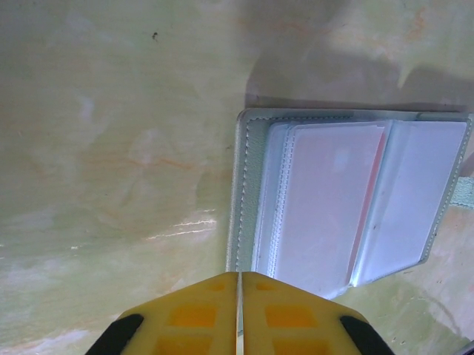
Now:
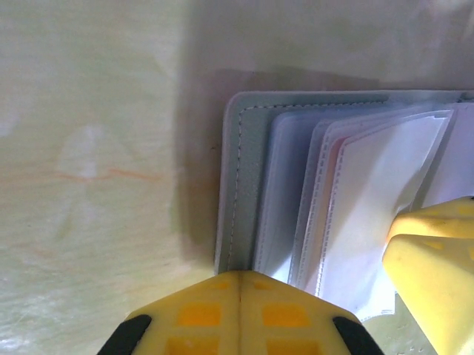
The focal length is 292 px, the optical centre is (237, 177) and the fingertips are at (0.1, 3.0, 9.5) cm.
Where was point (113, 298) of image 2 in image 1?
[153, 255]
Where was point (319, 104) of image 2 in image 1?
[300, 117]
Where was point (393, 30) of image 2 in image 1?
[359, 68]
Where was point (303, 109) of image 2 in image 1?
[289, 120]
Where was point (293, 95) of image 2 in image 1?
[283, 111]
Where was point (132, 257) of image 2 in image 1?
[168, 224]
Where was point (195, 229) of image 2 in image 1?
[214, 207]
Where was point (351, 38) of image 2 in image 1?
[327, 73]
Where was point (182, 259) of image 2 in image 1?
[203, 229]
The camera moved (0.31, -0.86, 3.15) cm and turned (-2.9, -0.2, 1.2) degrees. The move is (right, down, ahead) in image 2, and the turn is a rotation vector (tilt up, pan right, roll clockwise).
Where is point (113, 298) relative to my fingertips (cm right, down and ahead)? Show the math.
In image 1: (153, 255)
Lens distortion: small
Without the rotation = (153, 255) rotated by (2.9, 0.2, -1.2) degrees = (157, 241)
Parallax in y = 241 − 298 = -57 px
Pixels from centre = 241 − 177 = 64 px
Depth = (focal length × move down − pixels from centre × move ahead) ÷ parallax = (292 × (-0.86) − 64 × 3.15) ÷ (-57) = (-251.12 − 201.6) ÷ (-57) = -452.72 ÷ (-57) = 7.9 cm
Right of the camera = (x − centre x) × depth ÷ focal length = (113 − 237) × 7.9 ÷ 292 = -3.4 cm
Down from the camera = (y − centre y) × depth ÷ focal length = (298 − 177) × 7.9 ÷ 292 = 3.3 cm
Offset = (right, down, depth) − fingertips = (-3.4, 3.3, 7.9) − (0.1, 3.0, 9.5) = (-3.5, 0.3, -1.6) cm
Between the fingers? maybe
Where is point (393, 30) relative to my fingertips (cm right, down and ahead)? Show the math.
In image 1: (359, 68)
Lens distortion: small
Without the rotation = (359, 68) rotated by (2.9, 0.2, -1.2) degrees = (360, 48)
Parallax in x = 360 − 393 = -33 px
Pixels from centre = 360 − 237 = 123 px
Depth = (focal length × move right − pixels from centre × move ahead) ÷ parallax = (292 × 0.31 − 123 × 3.15) ÷ (-33) = (90.52 − 387.45) ÷ (-33) = -296.93 ÷ (-33) = 9.0 cm
Right of the camera = (x − centre x) × depth ÷ focal length = (393 − 237) × 9.0 ÷ 292 = 4.8 cm
Down from the camera = (y − centre y) × depth ÷ focal length = (30 − 177) × 9.0 ÷ 292 = -4.5 cm
Offset = (right, down, depth) − fingertips = (4.8, -4.5, 9.0) − (0.1, 3.0, 9.5) = (4.7, -7.5, -0.5) cm
Between the fingers? no
